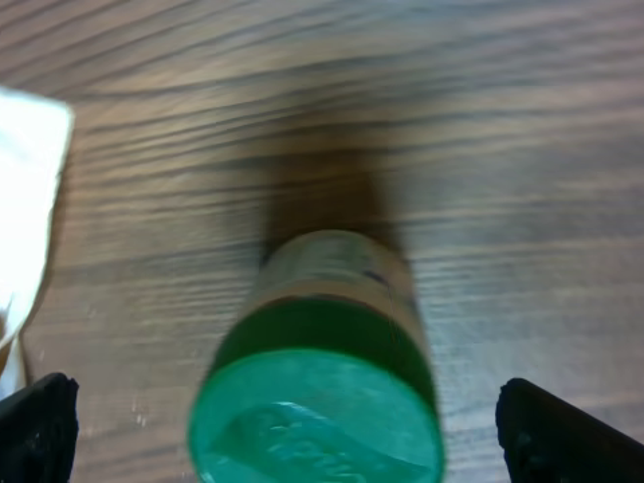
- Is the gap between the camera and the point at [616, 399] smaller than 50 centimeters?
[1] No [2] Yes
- 2
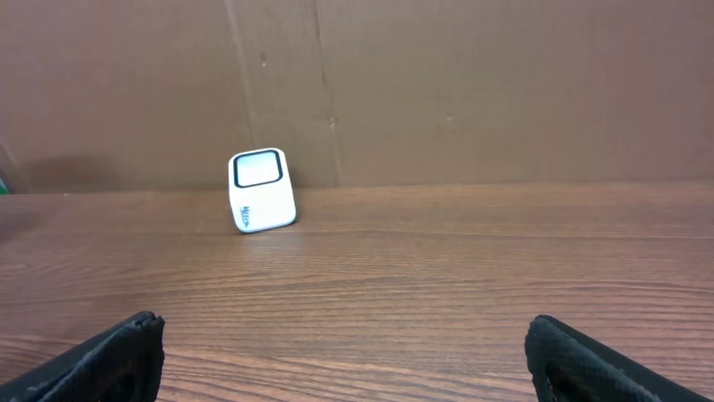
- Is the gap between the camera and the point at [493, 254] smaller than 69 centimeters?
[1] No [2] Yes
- 2
